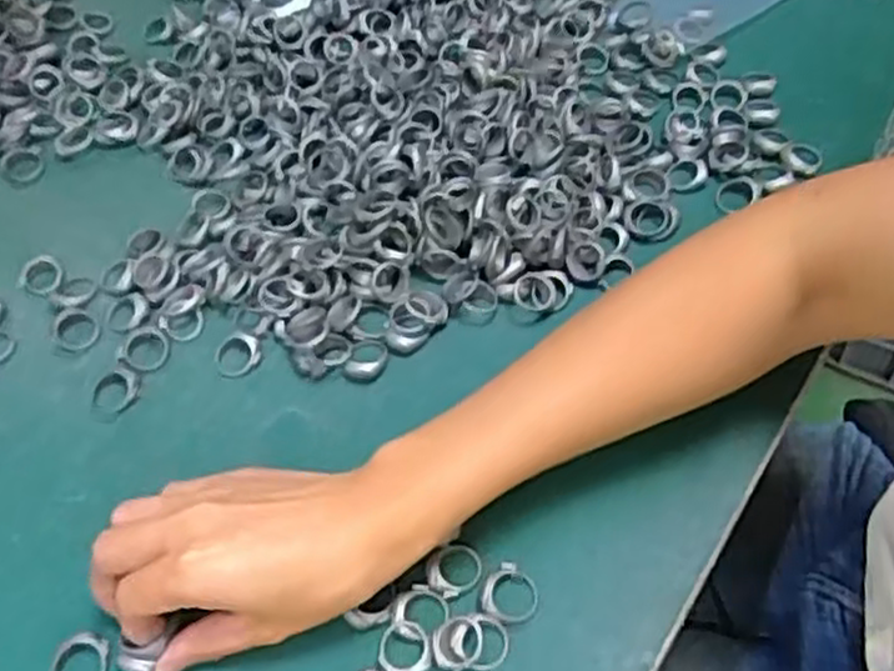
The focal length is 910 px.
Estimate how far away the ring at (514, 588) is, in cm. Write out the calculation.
Edge pixels: (508, 562), (508, 625)
Actual size ~ 2.7 cm
Size in pixels = 625 - 562 = 63 px
Distance from the camera = focal length * actual size / size in pixels = 910 * 2.7 / 63 = 39.0 cm
